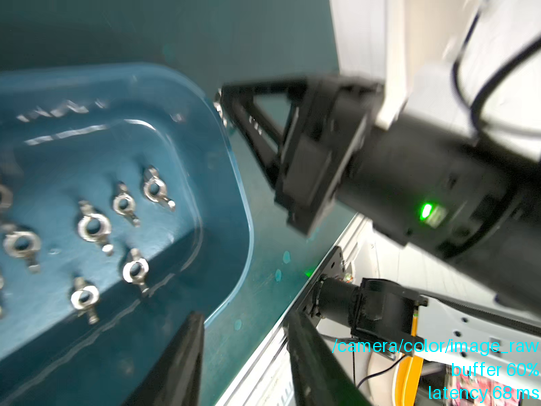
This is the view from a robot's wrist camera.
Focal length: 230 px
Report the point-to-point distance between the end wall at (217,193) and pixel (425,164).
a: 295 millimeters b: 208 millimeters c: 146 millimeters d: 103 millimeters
c
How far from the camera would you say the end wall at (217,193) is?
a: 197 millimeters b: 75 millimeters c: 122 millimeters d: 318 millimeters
a
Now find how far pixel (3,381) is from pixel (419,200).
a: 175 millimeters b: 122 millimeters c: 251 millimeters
c
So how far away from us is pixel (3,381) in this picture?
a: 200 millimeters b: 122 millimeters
b
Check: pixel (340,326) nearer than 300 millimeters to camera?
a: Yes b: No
b
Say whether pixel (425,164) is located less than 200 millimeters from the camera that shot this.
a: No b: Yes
b
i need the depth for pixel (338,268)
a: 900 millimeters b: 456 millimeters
b
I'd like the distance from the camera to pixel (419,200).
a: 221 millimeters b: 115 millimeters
b
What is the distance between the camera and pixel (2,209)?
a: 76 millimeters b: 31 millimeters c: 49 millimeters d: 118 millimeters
d
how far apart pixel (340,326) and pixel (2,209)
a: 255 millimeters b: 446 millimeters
b
